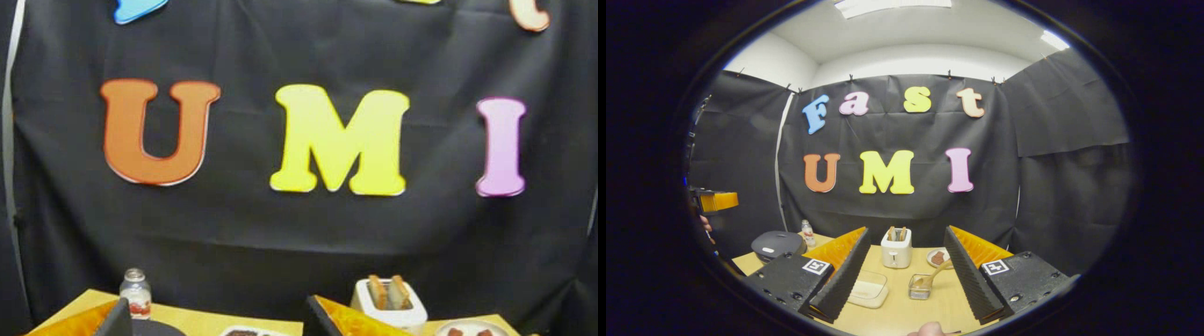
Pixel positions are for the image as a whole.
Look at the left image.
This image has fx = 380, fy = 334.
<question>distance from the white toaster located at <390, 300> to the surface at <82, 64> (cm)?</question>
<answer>Roughly 99.2 cm</answer>
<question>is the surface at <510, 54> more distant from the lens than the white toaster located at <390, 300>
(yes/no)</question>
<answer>Yes</answer>
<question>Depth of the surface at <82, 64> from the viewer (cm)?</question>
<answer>Roughly 84.1 cm</answer>
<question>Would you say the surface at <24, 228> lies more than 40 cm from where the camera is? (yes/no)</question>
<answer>Yes</answer>
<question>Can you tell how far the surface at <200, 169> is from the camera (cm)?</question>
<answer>Roughly 89.9 cm</answer>
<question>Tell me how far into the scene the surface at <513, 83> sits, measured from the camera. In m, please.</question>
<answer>Roughly 0.862 m</answer>
